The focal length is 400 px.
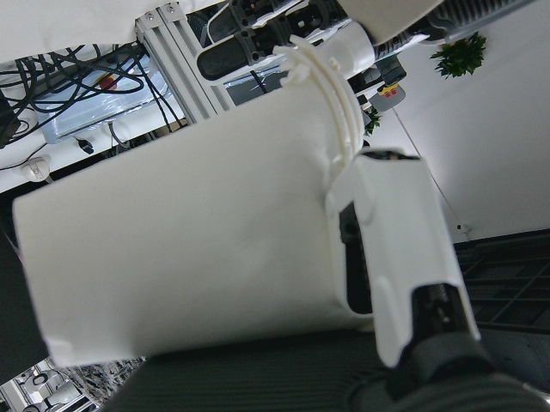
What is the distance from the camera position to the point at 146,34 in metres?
0.525

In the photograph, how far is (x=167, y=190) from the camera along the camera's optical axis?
0.156m

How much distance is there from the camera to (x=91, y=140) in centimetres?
103.9

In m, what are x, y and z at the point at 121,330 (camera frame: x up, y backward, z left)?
(-0.047, -0.156, 0.061)

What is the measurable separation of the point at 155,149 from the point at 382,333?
0.385 feet

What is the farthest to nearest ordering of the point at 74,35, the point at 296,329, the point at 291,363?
the point at 74,35
the point at 296,329
the point at 291,363

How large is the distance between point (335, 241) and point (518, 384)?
2.63 inches

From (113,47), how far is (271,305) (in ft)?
1.995

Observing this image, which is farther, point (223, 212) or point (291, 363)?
point (223, 212)

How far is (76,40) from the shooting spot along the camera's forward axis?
0.495 metres

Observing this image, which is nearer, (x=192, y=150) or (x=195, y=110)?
(x=192, y=150)

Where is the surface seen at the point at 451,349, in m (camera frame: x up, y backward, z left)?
(-0.028, -0.079, -0.035)

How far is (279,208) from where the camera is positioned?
14.7 cm

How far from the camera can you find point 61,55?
0.564 metres

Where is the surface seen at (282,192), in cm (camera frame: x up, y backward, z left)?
(0.6, -14.8, -0.2)

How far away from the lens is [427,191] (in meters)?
0.095

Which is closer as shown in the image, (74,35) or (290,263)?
(290,263)

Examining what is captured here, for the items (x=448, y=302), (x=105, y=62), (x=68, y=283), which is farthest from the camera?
(x=105, y=62)

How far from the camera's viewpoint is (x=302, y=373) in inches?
4.52

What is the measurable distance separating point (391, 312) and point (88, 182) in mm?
158

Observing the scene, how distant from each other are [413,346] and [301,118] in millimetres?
96

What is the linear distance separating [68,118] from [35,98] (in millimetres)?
188

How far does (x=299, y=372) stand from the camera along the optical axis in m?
0.115
